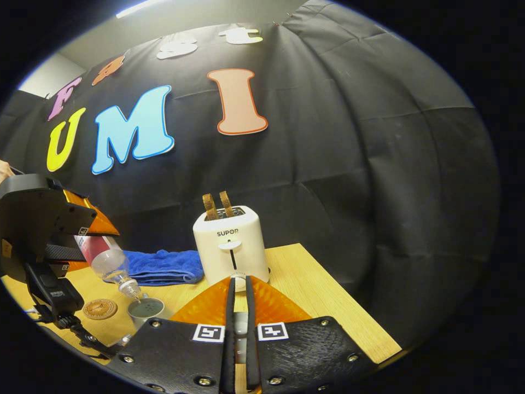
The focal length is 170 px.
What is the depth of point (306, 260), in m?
0.384
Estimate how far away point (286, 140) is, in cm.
51.5
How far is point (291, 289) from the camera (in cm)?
27.9
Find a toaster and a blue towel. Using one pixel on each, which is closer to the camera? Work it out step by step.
Toaster: pixel (228, 236), depth ≈ 28.4 cm
Blue towel: pixel (161, 268), depth ≈ 38.2 cm
Compare the depths: 28.4 < 38.2
Closer to the camera: toaster
